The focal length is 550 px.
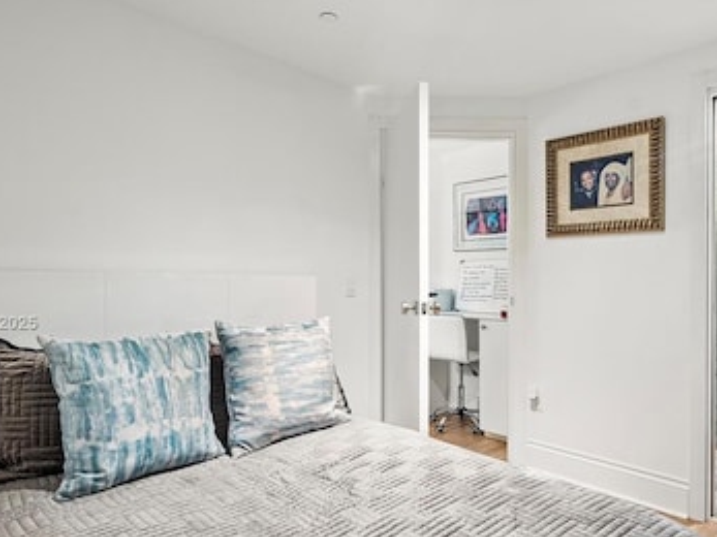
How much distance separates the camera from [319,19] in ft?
8.24

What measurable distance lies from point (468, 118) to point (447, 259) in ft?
6.03

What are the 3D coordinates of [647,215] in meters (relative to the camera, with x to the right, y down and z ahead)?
(1.54, -0.28, 2.75)

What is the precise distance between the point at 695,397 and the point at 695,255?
72 cm

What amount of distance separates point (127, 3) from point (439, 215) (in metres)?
3.17

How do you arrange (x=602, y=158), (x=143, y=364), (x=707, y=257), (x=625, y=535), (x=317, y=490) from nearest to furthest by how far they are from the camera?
(x=625, y=535)
(x=317, y=490)
(x=143, y=364)
(x=707, y=257)
(x=602, y=158)

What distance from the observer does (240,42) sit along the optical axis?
9.13 feet

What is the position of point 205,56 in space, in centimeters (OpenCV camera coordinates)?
(-66, -94, 270)

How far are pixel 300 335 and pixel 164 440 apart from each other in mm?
626

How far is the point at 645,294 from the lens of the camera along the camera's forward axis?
2.73 metres

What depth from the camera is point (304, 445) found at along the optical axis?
73.5 inches

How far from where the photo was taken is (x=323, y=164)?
3098 mm

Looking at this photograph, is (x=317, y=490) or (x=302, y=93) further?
(x=302, y=93)

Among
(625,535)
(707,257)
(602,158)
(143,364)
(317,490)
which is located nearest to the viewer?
(625,535)

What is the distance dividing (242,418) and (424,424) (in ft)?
3.27

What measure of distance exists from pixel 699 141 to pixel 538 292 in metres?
1.20

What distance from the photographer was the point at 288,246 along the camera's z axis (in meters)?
2.91

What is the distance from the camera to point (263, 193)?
2.83m

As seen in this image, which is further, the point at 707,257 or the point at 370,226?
the point at 370,226

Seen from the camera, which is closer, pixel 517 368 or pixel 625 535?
pixel 625 535

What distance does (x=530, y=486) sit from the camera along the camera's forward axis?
138 cm

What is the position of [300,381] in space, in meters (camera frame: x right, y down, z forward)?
(-0.20, 0.42, 2.04)

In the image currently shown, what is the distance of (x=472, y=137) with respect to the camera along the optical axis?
3.43 metres
